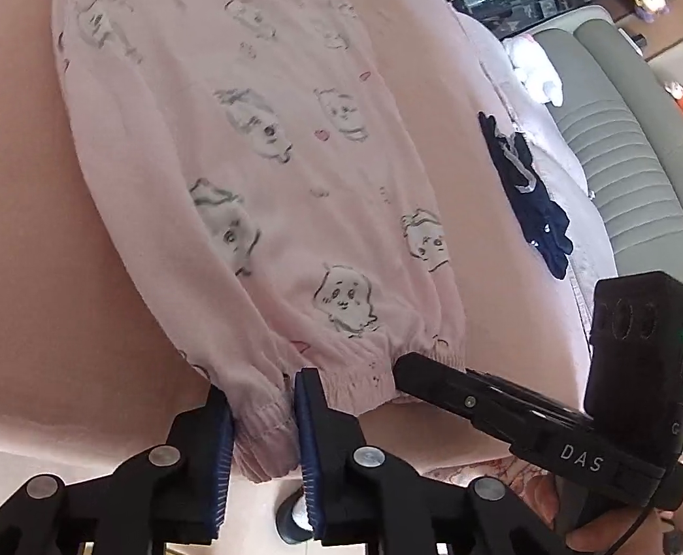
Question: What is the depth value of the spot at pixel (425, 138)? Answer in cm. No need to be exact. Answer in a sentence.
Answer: From the lens, the spot at pixel (425, 138) is about 32 cm away.

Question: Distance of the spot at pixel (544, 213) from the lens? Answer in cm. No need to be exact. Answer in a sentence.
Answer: The camera sees the spot at pixel (544, 213) at a depth of 50 cm.

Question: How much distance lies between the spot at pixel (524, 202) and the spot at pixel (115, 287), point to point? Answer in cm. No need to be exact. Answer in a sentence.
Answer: Going straight from the spot at pixel (524, 202) to the spot at pixel (115, 287) covers 50 cm.

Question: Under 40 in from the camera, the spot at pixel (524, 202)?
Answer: yes

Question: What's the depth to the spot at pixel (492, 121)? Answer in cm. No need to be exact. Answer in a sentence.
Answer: From the lens, the spot at pixel (492, 121) is about 53 cm away.

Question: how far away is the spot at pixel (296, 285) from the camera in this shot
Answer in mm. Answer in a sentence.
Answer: Along the camera's viewing axis, the spot at pixel (296, 285) is 156 mm out.

